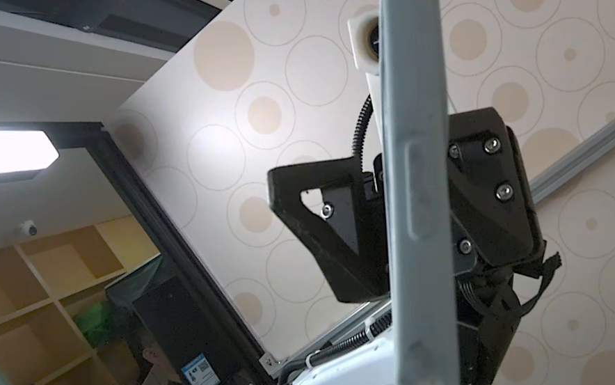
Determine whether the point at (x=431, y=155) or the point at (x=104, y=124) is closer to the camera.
the point at (x=431, y=155)

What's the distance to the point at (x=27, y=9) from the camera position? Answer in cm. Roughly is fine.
268 cm

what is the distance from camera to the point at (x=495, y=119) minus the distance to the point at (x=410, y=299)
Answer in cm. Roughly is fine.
13 cm

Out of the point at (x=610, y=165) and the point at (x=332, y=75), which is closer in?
the point at (x=610, y=165)

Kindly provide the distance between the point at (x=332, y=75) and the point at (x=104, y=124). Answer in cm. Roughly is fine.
41 cm

